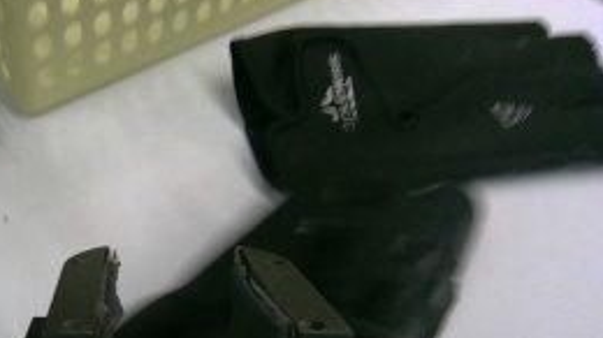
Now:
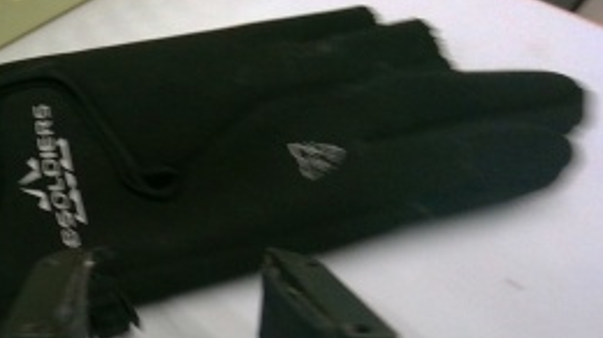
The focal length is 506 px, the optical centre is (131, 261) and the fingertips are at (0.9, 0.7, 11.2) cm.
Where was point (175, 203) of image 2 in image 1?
[413, 132]
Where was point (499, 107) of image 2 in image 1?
out of view
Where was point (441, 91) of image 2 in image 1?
out of view
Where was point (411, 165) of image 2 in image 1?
[578, 125]
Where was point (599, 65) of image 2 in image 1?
out of view
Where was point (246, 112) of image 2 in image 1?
[463, 79]
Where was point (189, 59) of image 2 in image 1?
[425, 38]
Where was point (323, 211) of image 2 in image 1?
[514, 147]
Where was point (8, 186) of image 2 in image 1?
[311, 104]
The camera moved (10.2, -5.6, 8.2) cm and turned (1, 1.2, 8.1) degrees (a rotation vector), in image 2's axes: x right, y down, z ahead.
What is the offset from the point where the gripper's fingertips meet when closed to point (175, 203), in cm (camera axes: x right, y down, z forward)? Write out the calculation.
In image 1: (413, 132)
Lens distortion: small
With the camera's turn undone = (413, 132) rotated by (-1, -1.2, -8.1) degrees = (378, 106)
Shift in x = 378 - 175 = 203 px
Pixels from centre = 378 - 131 = 247 px
Depth = (focal length × move right - pixels from centre × move ahead) / shift = (506 × 10.2 - 247 × 8.2) / 203 = (5161.2 - 2025.4) / 203 = 3135.8 / 203 = 15.4 cm
Right of the camera = (x - centre x) × depth / focal length = (175 - 131) × 15.4 / 506 = 1.3 cm
Down from the camera = (y - centre y) × depth / focal length = (203 - 261) × 15.4 / 506 = -1.8 cm
Offset = (right, down, depth) - fingertips = (1.3, -1.8, 15.4) - (0.9, 0.7, 11.2) = (0.4, -2.5, 4.2) cm
Between the fingers? no
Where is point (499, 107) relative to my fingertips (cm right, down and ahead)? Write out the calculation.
In image 1: out of view, so can't triangulate
Depth by eye ≈ 15.8 cm
Right of the camera = (x - centre x) × depth / focal length = (499 - 131) × 15.8 / 506 = 11.5 cm
Down from the camera = (y - centre y) × depth / focal length = (107 - 261) × 15.8 / 506 = -4.8 cm
Offset = (right, down, depth) - fingertips = (11.5, -4.8, 15.8) - (0.9, 0.7, 11.2) = (10.6, -5.5, 4.6) cm
Between the fingers? no
